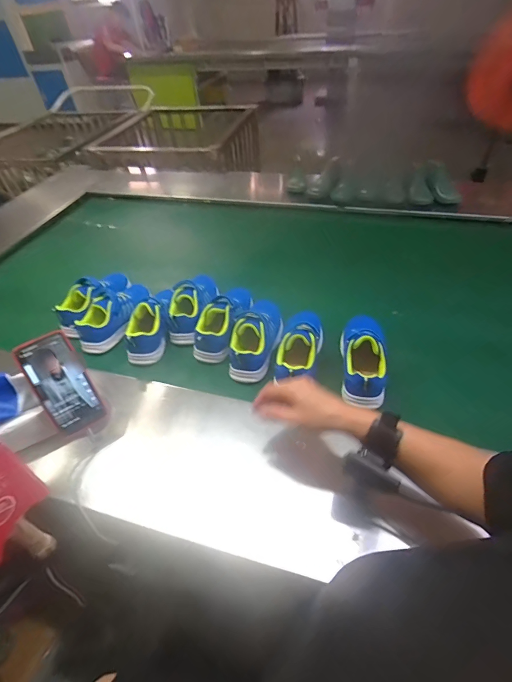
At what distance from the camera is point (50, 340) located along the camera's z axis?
0.567 metres

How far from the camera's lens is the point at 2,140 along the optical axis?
186.4 cm

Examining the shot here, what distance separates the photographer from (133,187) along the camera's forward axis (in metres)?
1.402

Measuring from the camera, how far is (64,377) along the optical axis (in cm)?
57.2

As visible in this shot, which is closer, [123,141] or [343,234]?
[343,234]

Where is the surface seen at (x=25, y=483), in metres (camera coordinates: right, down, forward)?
(-0.198, 0.122, 0.309)

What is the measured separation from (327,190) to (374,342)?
702 millimetres

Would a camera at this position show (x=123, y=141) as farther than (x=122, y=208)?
Yes

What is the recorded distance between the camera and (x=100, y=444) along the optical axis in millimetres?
600

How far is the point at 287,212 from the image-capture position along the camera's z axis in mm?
1201

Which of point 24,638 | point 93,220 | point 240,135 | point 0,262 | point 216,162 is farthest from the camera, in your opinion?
point 240,135

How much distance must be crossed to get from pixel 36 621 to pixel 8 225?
136.7cm

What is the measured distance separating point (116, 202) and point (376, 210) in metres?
0.893

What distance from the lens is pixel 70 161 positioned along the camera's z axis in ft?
5.363

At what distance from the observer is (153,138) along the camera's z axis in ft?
6.802

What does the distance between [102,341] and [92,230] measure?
0.581 m

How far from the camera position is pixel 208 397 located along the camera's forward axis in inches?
26.10

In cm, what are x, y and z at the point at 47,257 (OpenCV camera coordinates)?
(-64.1, -25.7, 110.8)

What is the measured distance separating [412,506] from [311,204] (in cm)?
96.6

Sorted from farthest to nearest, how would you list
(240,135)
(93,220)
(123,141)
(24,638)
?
1. (123,141)
2. (240,135)
3. (93,220)
4. (24,638)

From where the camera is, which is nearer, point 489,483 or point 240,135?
point 489,483

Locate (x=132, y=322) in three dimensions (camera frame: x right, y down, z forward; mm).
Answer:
(-252, -37, 737)

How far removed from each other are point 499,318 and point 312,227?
2.034 ft
